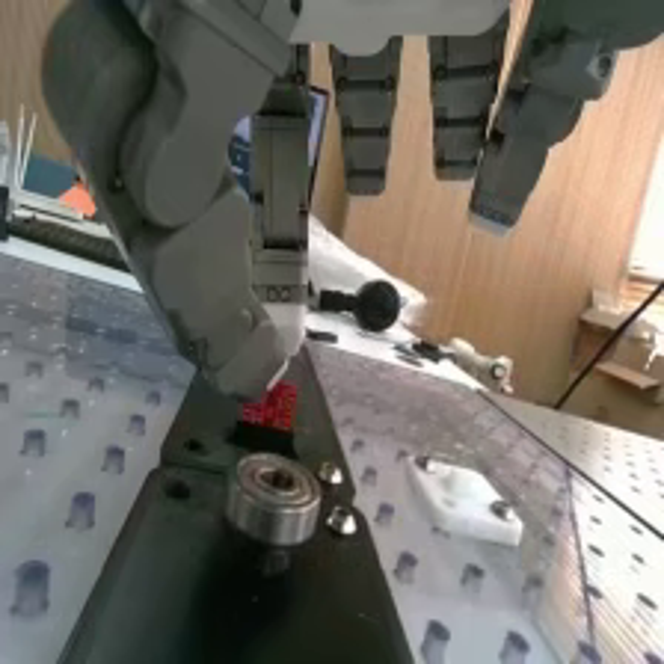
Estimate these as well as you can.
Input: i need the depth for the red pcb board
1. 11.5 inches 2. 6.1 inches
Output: 2.
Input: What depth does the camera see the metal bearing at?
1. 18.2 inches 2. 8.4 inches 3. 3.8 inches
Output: 3.
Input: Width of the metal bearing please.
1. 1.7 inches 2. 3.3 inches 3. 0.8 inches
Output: 3.
